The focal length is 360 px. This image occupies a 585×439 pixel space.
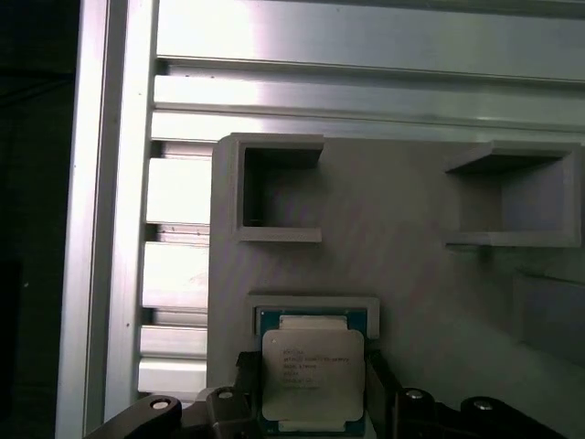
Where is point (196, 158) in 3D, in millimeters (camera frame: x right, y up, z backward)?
(-45, 31, -174)

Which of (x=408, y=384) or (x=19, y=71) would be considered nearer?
(x=408, y=384)

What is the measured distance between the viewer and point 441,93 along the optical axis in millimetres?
176

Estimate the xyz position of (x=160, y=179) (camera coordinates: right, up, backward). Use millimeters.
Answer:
(-62, 21, -172)

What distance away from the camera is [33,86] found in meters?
1.000

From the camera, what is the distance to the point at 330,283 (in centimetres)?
16.5

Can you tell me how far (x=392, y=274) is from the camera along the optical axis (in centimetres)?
16.6

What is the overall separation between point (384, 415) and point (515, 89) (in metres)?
0.163

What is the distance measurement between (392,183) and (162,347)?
0.133 meters

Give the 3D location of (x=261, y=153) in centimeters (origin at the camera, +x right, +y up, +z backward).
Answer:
(-1.1, 2.7, -13.9)

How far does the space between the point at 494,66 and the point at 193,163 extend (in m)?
0.154

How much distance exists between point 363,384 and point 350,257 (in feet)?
0.176

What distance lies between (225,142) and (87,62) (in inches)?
3.07

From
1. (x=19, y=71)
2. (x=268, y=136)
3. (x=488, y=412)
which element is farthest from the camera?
(x=19, y=71)

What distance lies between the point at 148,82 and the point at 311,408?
16.4 centimetres

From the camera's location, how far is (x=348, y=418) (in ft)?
0.489

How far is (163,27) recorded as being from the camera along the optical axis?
173 mm

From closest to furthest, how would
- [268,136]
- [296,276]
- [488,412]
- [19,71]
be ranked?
[488,412] < [268,136] < [296,276] < [19,71]

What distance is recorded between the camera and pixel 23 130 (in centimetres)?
100.0

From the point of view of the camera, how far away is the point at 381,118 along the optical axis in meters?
0.175

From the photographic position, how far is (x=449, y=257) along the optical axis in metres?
0.167

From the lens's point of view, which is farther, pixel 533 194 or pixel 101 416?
pixel 101 416
